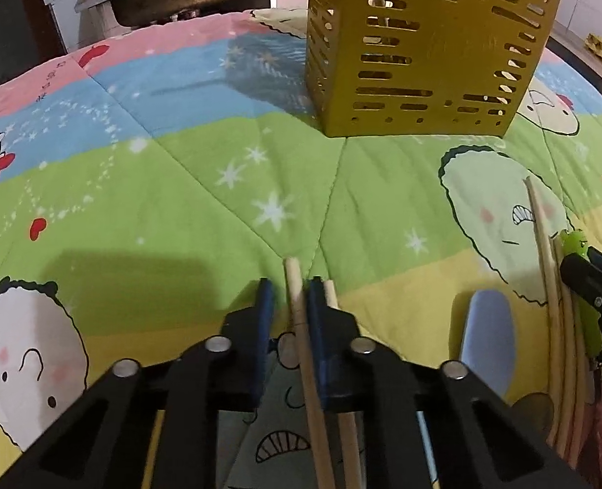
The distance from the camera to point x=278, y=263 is 0.130 metres.
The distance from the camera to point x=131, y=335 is 0.110 metres.
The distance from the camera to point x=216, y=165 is 0.153 metres.
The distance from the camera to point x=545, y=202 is 0.156 metres.
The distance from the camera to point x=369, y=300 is 0.123 metres.
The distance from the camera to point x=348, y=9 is 0.105 metres.
